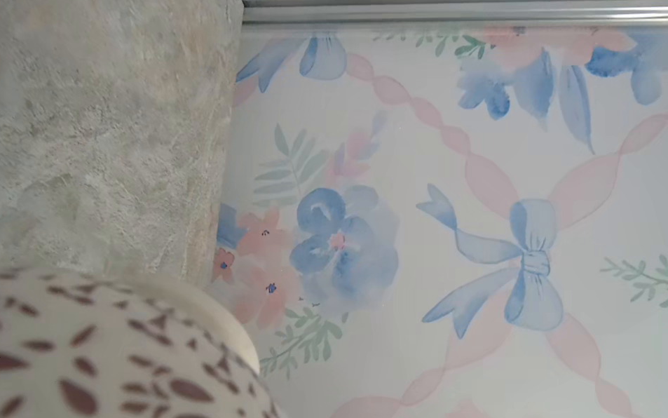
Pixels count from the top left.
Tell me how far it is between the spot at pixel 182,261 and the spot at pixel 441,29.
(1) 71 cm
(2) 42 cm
(2)

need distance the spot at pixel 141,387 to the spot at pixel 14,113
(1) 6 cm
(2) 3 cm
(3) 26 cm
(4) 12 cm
(3)

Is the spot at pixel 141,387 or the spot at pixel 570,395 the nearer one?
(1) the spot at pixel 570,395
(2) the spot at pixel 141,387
(2)

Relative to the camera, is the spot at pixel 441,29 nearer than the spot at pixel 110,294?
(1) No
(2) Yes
(1)

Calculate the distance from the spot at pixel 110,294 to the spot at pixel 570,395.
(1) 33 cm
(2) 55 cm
(2)

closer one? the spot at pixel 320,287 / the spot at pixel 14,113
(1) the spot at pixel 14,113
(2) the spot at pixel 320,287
(1)

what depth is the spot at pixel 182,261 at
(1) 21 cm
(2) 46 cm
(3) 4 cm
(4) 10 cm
(2)

